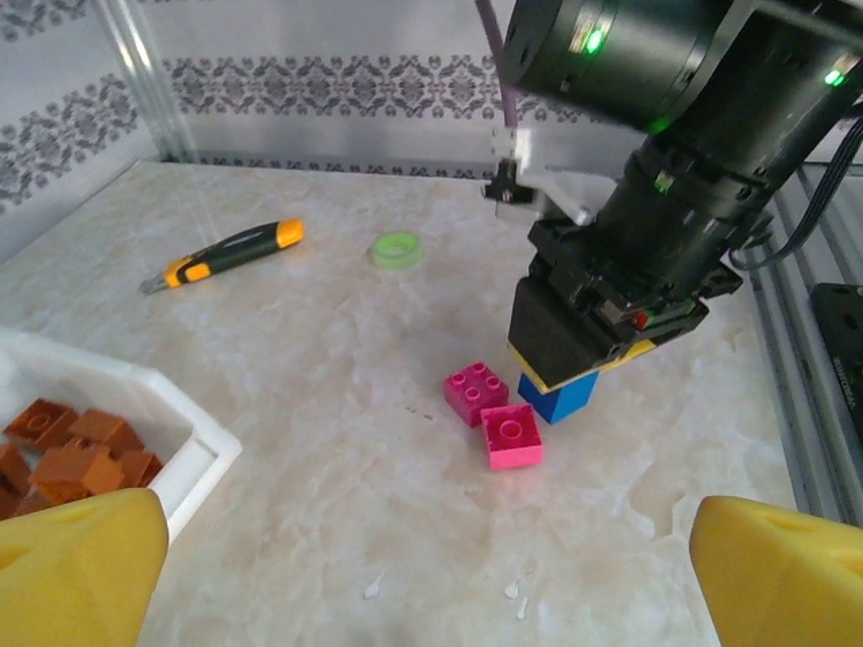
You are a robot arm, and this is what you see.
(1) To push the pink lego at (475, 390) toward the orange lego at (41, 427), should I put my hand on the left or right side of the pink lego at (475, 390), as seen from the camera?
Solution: right
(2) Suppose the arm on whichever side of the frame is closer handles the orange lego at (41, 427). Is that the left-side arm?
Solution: yes
